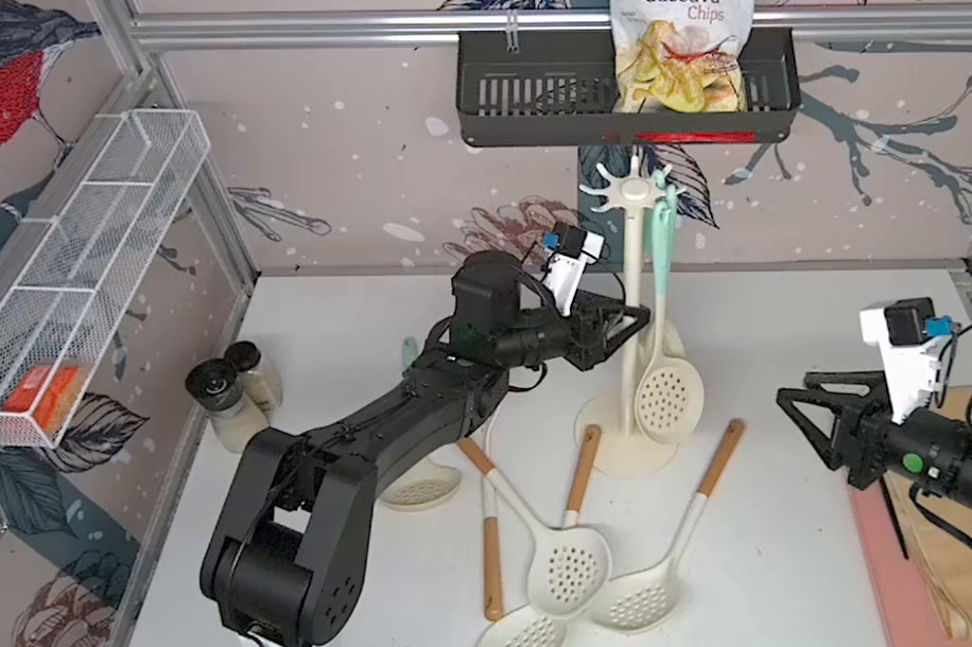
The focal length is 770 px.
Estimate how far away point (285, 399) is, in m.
1.081
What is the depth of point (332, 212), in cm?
120.0
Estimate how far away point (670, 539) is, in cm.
93.5
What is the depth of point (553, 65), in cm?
94.9
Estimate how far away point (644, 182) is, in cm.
74.6
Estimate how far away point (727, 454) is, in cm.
100.1
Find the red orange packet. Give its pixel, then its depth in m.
(49, 394), 0.668 m
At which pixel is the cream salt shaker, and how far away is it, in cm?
(262, 392), 102.7 cm
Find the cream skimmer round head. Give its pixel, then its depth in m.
(528, 642), 0.848 m
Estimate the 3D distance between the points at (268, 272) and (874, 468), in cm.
101.4
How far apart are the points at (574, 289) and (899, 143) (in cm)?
63.9
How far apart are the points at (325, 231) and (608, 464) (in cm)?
59.7
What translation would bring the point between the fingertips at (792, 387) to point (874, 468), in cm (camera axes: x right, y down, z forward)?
4.5, 5.9, -7.4
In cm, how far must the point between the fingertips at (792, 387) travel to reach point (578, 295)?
23.6
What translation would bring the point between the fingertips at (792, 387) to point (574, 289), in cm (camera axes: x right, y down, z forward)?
-19.4, -9.4, 11.1
